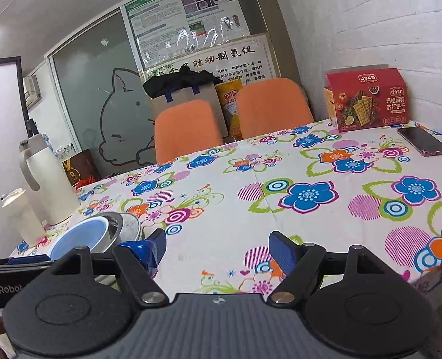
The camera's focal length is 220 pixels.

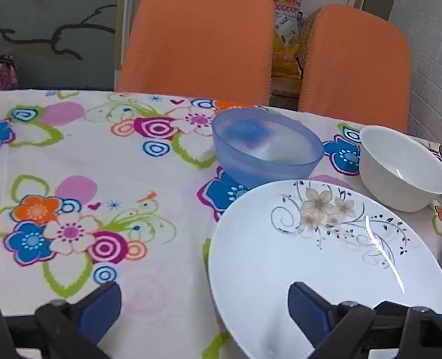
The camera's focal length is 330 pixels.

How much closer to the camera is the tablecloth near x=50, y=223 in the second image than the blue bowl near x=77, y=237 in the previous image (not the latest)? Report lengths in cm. 7.4 cm
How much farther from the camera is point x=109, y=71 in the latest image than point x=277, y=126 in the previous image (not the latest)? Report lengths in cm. 26.1 cm
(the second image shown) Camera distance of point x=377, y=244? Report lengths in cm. about 24.7 cm
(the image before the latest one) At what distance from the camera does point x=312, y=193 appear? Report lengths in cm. about 32.4 cm
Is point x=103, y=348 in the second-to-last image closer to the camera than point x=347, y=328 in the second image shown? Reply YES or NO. YES
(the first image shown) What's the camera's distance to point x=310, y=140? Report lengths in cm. about 52.4 cm
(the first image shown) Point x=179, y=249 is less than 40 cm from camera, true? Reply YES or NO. YES
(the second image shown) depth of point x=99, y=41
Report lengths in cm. about 124.0 cm
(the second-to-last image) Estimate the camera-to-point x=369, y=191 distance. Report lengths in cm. about 27.7 cm
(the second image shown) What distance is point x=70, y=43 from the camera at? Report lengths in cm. about 122.4 cm
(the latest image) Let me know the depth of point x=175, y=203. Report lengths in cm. about 26.0 cm
